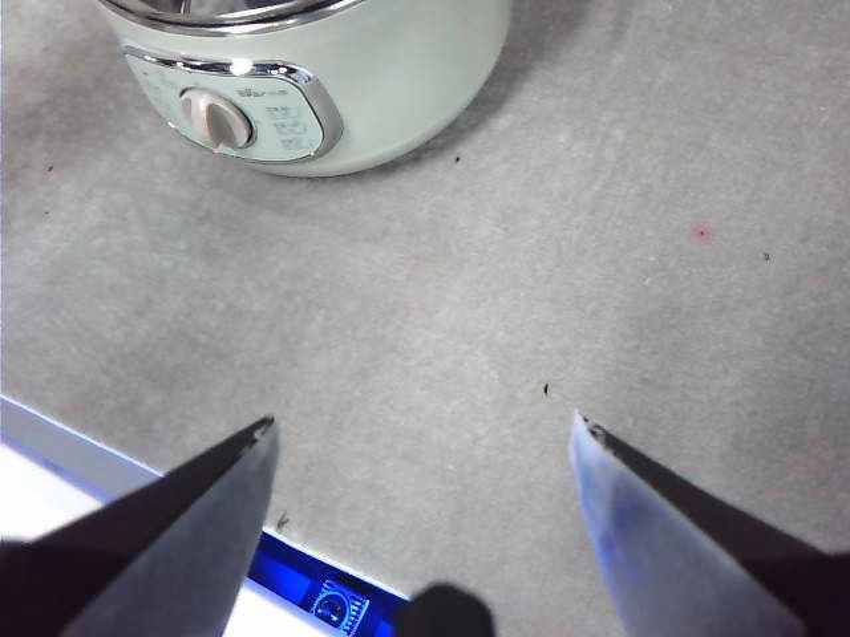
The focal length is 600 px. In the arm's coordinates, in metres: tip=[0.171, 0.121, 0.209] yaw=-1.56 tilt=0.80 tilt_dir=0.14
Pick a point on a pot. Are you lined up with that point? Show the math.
Pot: at (400, 80)
Spot straight below the gripper: (479, 519)
Offset right in the image: about -0.035 m
Offset up in the image: about 0.218 m
Image right, in the arm's axes = (cos(yaw), sin(yaw)) = (cos(-1.56), sin(-1.56)) = (0.011, -1.000)
Image up, in the arm's axes = (-sin(yaw), cos(yaw)) = (1.000, 0.011)
Move = offset right * image right + offset up * image up = -0.035 * (0.011, -1.000) + 0.218 * (1.000, 0.011) = (0.218, 0.037) m
New position = tip + move = (0.171, 0.121) + (0.218, 0.037) = (0.389, 0.158) m
Distance to move = sqrt(0.218^2 + 0.037^2) = 0.221 m
Lined up (within 0.02 m)? 0.221 >= 0.02, so no
